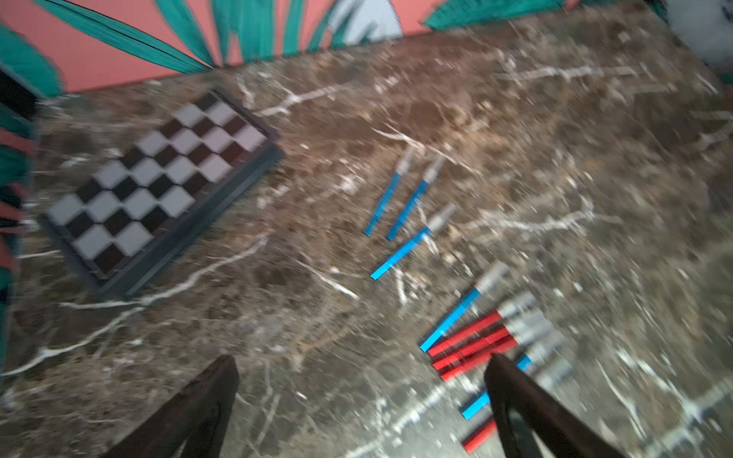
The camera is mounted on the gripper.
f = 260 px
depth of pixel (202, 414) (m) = 0.077
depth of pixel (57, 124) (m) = 0.362
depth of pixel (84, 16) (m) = 0.335
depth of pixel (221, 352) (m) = 0.277
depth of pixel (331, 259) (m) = 0.318
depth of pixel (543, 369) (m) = 0.286
